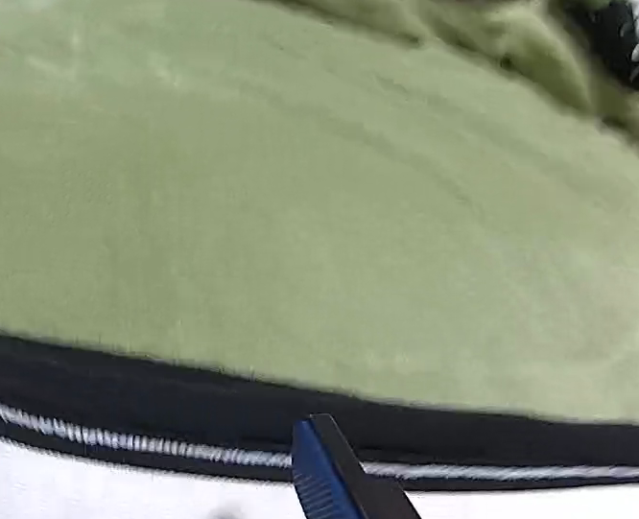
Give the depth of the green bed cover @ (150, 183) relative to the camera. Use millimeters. approx. 277 mm
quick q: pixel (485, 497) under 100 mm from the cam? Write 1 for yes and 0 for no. 0
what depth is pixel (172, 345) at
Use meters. approx. 0.203 m
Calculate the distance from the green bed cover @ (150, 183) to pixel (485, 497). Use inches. approx. 8.1 in
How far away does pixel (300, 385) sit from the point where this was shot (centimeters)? approx. 19.5 cm
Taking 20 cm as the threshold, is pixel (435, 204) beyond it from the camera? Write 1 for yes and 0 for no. 1
